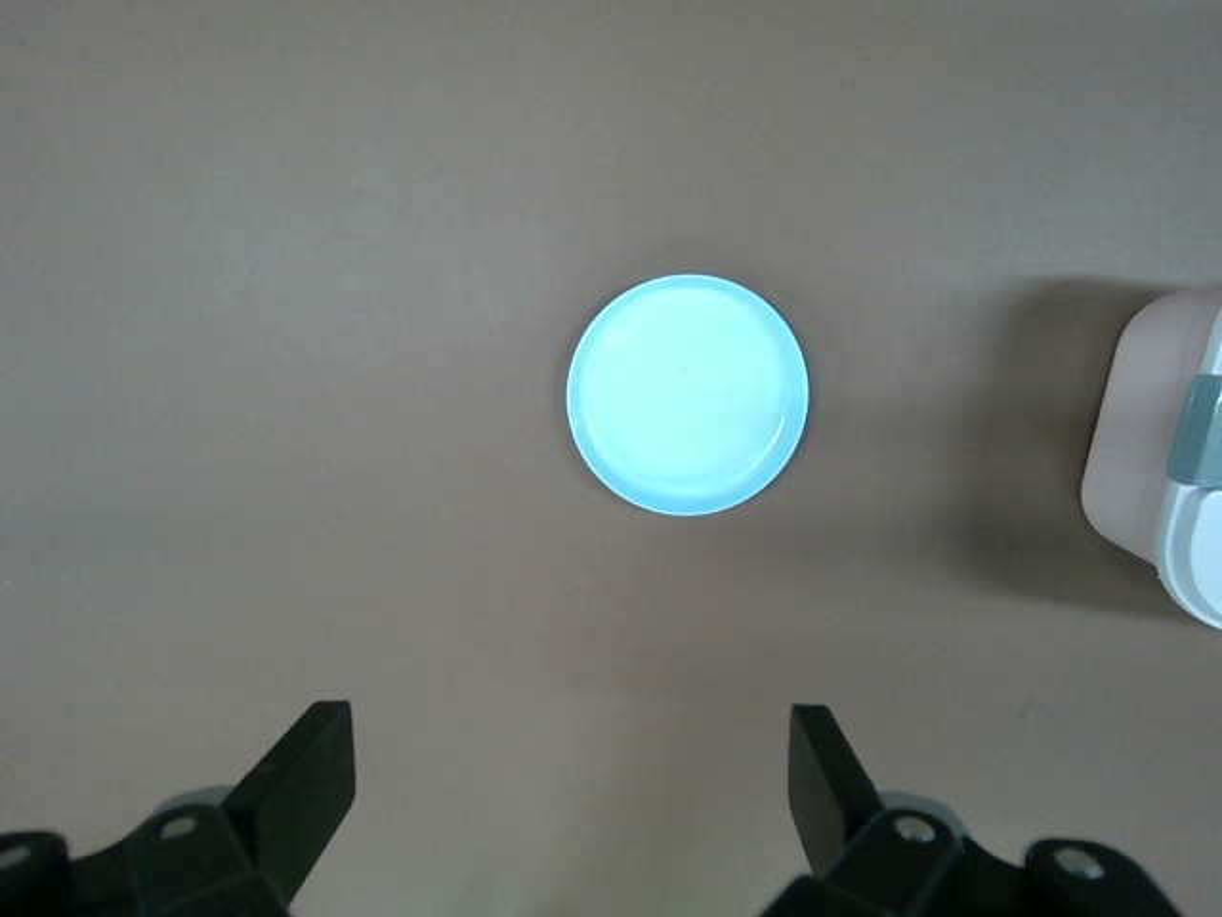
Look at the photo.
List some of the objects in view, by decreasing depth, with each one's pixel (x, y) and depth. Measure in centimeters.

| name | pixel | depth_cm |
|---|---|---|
| light blue round lid | [688, 394] | 58.6 |
| white plastic food container | [1152, 480] | 47.9 |

